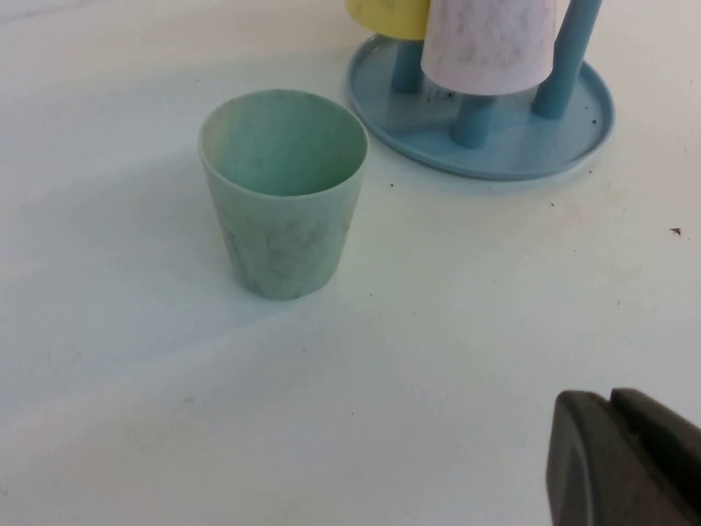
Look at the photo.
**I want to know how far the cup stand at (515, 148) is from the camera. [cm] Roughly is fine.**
Estimated at 43 cm.

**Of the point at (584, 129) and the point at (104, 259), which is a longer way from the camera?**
I'd go with the point at (584, 129).

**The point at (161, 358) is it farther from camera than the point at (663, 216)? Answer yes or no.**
no

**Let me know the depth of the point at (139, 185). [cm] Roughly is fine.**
Around 39 cm.

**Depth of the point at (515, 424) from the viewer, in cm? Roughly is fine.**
It's about 30 cm away.

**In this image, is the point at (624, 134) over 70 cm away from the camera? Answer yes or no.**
no

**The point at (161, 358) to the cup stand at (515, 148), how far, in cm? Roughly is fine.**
They're about 26 cm apart.

